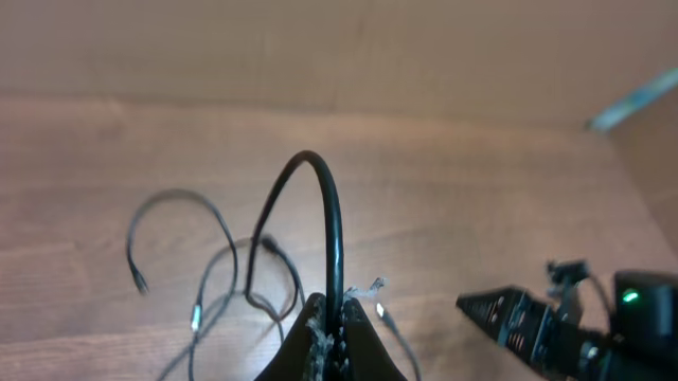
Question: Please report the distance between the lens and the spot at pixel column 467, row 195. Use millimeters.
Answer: About 683 mm.

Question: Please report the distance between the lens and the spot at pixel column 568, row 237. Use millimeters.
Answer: About 704 mm.

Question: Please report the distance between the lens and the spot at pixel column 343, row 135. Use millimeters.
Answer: About 669 mm.

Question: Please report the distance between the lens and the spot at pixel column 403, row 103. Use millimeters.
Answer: About 709 mm.

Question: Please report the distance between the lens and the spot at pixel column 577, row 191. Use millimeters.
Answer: About 775 mm.

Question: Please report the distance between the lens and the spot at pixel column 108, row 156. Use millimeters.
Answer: About 529 mm.

